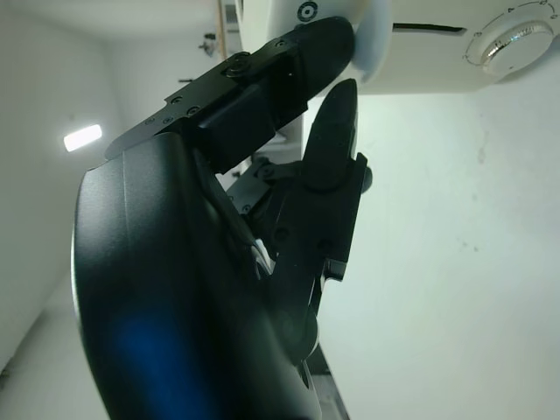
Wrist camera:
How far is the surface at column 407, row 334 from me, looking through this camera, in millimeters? about 294mm
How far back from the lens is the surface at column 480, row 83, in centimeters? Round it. about 15cm
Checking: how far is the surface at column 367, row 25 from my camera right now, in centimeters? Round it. about 10cm
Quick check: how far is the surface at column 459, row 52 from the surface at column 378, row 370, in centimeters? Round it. about 40cm
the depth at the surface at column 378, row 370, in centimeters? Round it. about 37cm
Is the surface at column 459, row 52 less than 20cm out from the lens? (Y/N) Y
